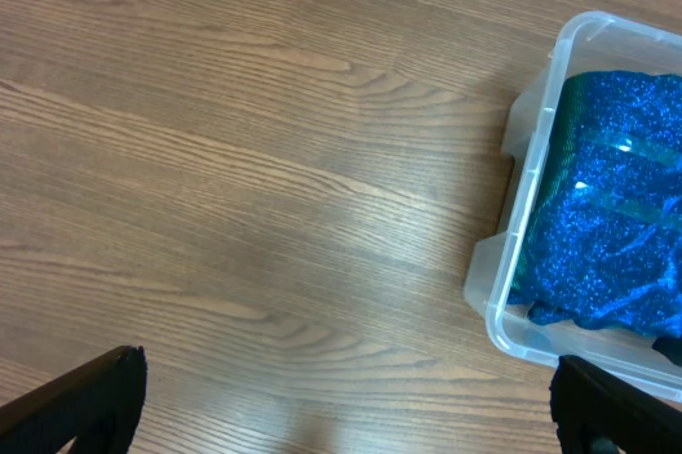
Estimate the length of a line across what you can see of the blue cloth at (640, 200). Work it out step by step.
Actual size ~ 20.6 cm
Edge pixels: (608, 325), (674, 74)
Apparent size = sqrt((674 - 608)**2 + (325 - 74)**2) = 260 px
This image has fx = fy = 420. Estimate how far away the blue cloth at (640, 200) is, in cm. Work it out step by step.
Distance from the camera = focal length * actual size / apparent size = 420 * 20.6 / 260 = 33.3 cm
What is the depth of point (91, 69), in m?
0.457
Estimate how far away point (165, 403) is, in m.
0.441
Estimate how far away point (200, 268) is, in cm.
44.8
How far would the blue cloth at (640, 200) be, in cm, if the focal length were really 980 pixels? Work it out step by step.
Distance from the camera = focal length * actual size / apparent size = 980 * 20.6 / 260 = 77.6 cm
